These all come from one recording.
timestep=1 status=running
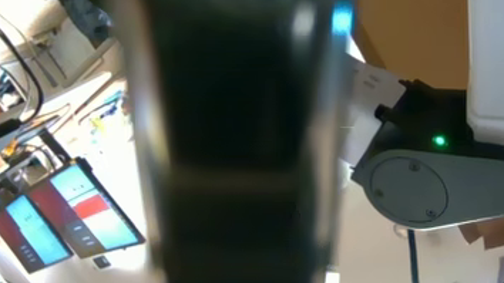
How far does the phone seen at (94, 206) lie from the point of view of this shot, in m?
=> Approx. 1.72 m.
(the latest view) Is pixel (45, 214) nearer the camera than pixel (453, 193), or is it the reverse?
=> Pixel (453, 193).
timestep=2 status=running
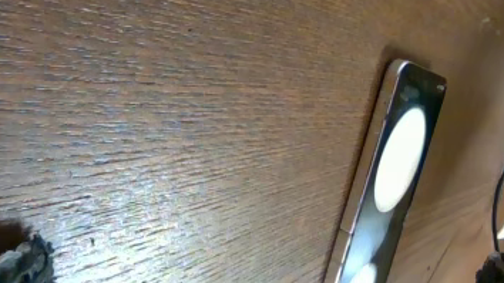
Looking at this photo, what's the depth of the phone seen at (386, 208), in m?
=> Approx. 0.24 m.
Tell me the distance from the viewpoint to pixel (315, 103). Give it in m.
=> Approx. 0.17 m.
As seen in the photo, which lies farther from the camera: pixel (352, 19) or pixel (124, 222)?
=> Pixel (352, 19).
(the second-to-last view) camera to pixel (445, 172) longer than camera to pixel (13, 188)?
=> No.
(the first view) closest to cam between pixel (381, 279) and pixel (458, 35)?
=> Pixel (458, 35).
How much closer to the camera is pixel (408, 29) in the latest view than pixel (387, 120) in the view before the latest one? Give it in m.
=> 0.09 m.
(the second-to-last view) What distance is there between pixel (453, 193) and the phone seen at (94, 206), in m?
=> Approx. 1.61 m.
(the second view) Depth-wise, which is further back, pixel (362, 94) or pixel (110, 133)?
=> Pixel (362, 94).
